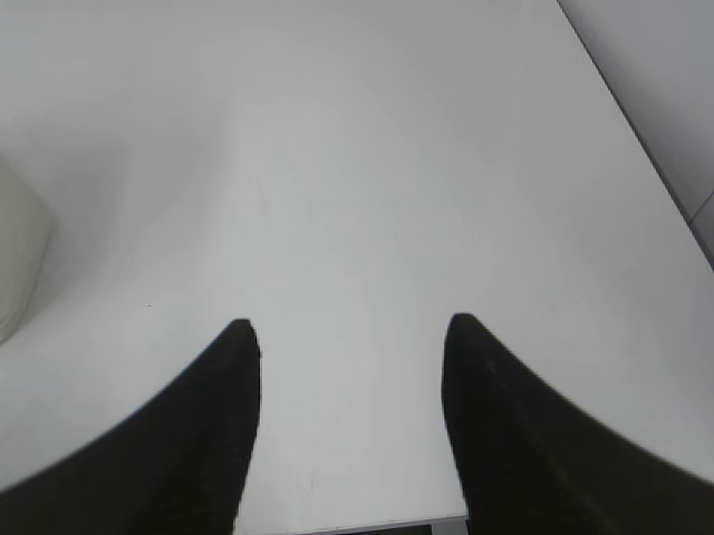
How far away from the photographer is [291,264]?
39.5 centimetres

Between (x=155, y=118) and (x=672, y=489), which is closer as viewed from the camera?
(x=672, y=489)

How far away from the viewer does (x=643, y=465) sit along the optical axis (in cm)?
6.7

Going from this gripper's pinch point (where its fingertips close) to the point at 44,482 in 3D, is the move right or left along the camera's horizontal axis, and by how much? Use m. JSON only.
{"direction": "left", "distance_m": 0.036}

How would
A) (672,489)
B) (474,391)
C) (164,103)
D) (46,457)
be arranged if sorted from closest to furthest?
(672,489) < (474,391) < (46,457) < (164,103)

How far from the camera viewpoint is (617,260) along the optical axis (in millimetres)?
389

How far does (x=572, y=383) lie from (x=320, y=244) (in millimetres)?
193

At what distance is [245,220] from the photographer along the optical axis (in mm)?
419

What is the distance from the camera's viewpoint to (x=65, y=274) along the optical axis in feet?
1.295

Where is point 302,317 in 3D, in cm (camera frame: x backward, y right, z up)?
(-37.0, -3.8, -4.7)

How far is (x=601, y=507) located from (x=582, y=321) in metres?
0.330

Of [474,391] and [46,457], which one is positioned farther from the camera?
[46,457]

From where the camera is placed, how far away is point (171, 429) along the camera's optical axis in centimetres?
7.7

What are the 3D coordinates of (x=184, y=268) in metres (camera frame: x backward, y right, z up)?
(-0.395, -0.126, -0.015)

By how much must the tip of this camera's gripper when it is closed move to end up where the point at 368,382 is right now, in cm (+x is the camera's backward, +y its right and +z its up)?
(-22.1, 0.7, -5.9)

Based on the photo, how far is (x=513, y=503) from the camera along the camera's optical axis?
77mm

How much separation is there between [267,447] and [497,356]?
257 millimetres

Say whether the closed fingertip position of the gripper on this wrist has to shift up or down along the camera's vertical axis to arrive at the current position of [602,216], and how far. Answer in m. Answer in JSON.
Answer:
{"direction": "up", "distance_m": 0.048}

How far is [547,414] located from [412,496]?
251 millimetres

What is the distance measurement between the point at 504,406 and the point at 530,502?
0.050 feet

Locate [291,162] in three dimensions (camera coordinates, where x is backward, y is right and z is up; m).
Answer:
(-0.453, -0.056, 0.071)

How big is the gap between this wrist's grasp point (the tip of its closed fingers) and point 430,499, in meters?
0.219

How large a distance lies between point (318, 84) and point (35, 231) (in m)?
0.265

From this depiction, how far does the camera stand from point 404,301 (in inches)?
14.77

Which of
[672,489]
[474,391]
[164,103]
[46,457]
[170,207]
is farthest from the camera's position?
[164,103]

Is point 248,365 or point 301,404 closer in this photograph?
point 248,365

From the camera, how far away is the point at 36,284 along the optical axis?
39.0 centimetres
